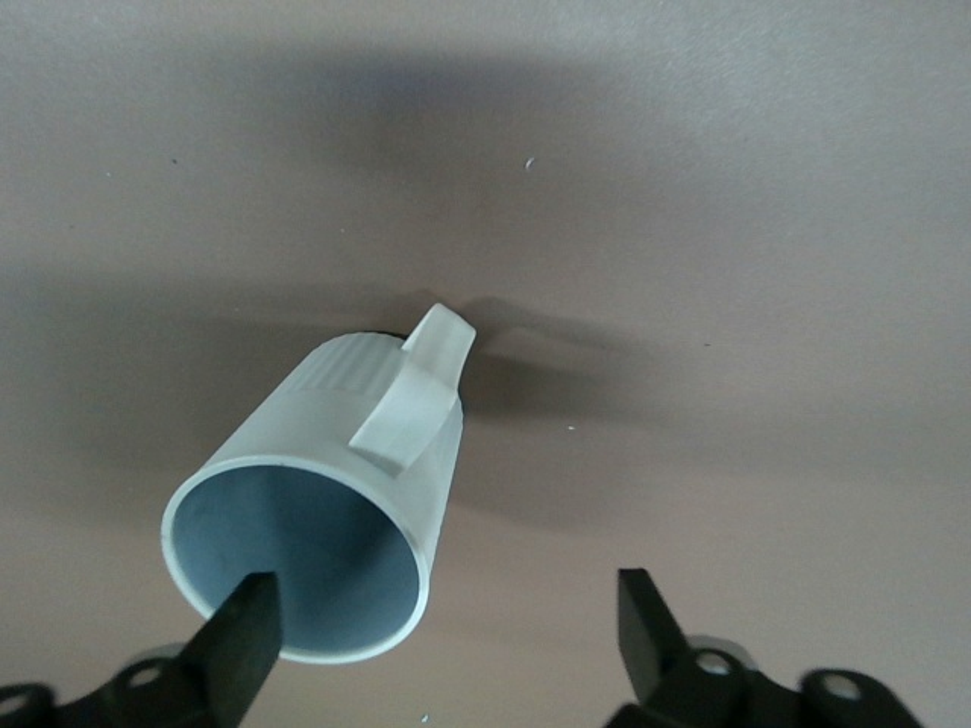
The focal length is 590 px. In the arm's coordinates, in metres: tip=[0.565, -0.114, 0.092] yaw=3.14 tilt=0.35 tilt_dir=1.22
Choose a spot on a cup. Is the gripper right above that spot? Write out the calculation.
Cup: pixel (349, 417)
Spot straight below the gripper: (491, 397)
Error right in the image ~ -0.036 m
Error up in the image ~ 0.031 m (measured in the arm's xy plane; from this camera angle, the point appears below the landing spot)
Image right, in the arm's axes = (cos(yaw), sin(yaw)) = (cos(3.14), sin(3.14)) = (-1.000, 0.002)
Image up, in the arm's axes = (-sin(yaw), cos(yaw)) = (-0.002, -1.000)
Move = error right * image right + error up * image up = -0.036 * (-1.000, 0.002) + 0.031 * (-0.002, -1.000) = (0.036, -0.031) m
New position = tip + move = (0.565, -0.114) + (0.036, -0.031) = (0.601, -0.145) m
Length of the move = sqrt(0.036**2 + (-0.031)**2) = 0.048 m
Lined up (within 0.02 m)? 0.048 >= 0.02, so no
